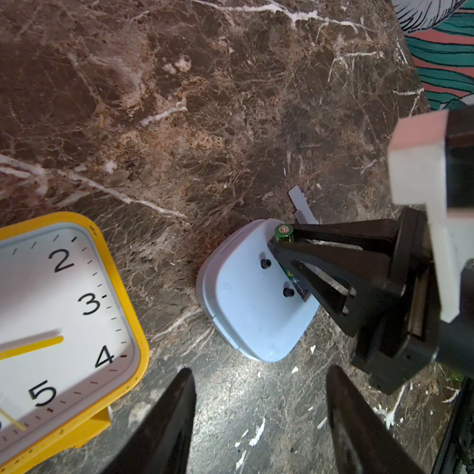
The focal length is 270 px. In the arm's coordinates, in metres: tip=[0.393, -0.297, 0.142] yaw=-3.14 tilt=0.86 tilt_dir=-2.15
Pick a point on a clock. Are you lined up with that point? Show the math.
Clock: pixel (16, 341)
Where the gripper would land if lowered vertically: (168, 336)
Gap right in the picture ~ -0.082 m
Gap up in the picture ~ 0.007 m
Picture right, in the arm's axes = (cos(yaw), sin(yaw)) = (cos(-3.14), sin(-3.14)) = (-1.000, -0.002)
Picture up, in the arm's axes = (-sin(yaw), cos(yaw)) = (0.002, -1.000)
Move = gap right * picture right + gap up * picture up = -0.082 * (-1.000, -0.002) + 0.007 * (0.002, -1.000) = (0.082, -0.007) m
New position = tip + move = (0.393, -0.297) + (0.082, -0.007) = (0.475, -0.304) m
Distance to move = sqrt(0.082**2 + (-0.007)**2) = 0.082 m
Lined up (within 0.02 m)? 0.082 >= 0.02, so no
